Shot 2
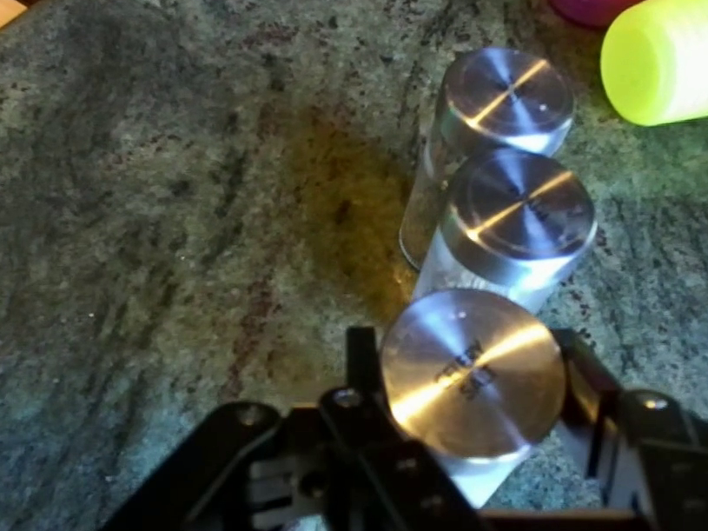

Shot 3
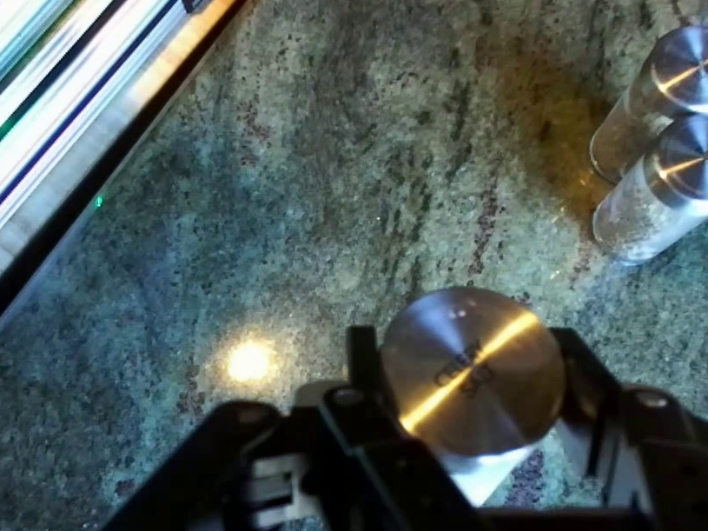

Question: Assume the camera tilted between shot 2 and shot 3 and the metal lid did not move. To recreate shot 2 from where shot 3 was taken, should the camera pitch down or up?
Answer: down

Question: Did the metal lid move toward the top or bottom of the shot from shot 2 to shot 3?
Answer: bottom

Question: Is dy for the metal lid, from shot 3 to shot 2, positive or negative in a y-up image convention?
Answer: positive

